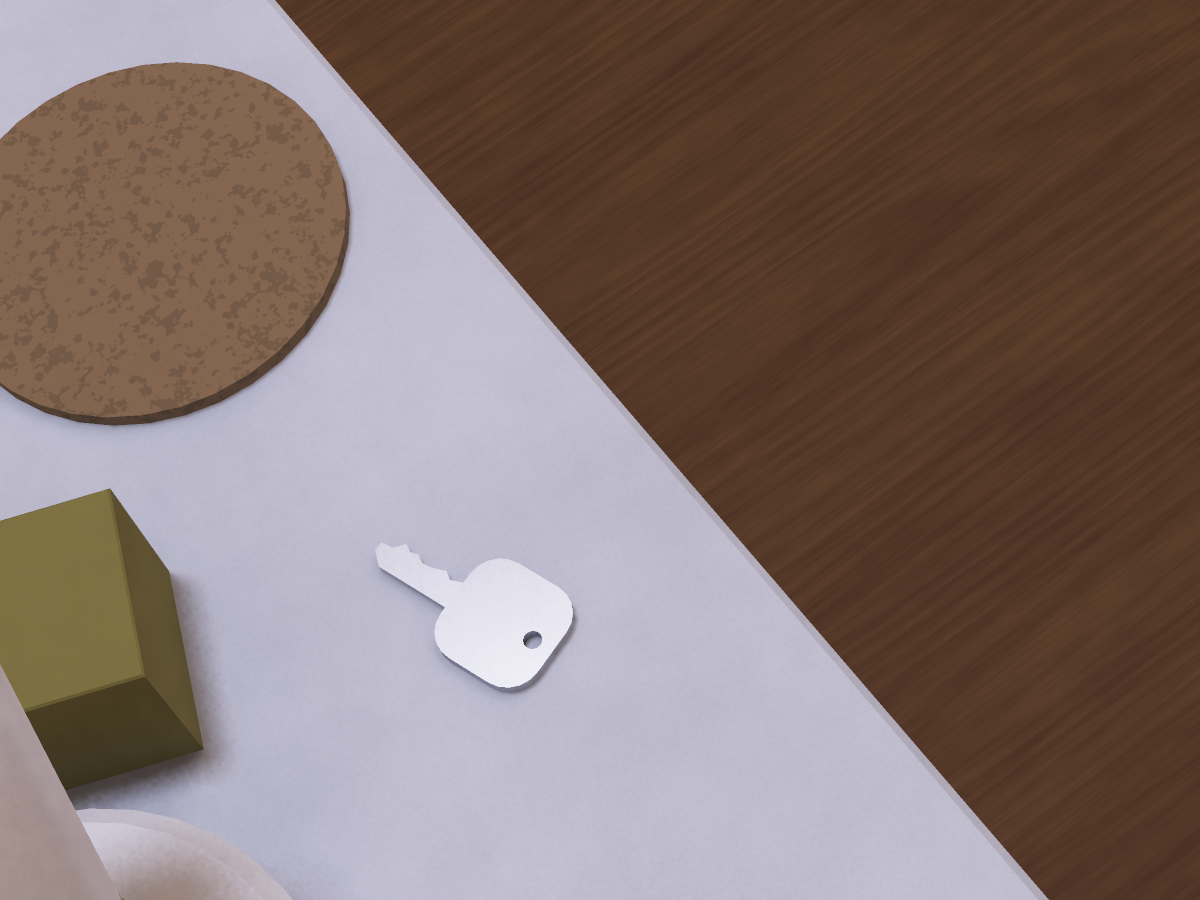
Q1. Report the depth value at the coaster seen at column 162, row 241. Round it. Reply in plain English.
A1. Close to 0.6 metres.

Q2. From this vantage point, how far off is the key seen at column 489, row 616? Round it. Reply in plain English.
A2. Depth: 0.5 metres.

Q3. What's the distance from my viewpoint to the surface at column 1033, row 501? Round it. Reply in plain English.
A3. Approximately 1.5 metres.

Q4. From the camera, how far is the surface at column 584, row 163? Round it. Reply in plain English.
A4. Roughly 1.6 metres from the viewpoint.

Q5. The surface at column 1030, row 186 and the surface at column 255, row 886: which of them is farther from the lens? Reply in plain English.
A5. That's the surface at column 1030, row 186.

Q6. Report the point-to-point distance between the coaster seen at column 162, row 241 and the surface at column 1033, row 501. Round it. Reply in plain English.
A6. Straight line: 1.0 metres.

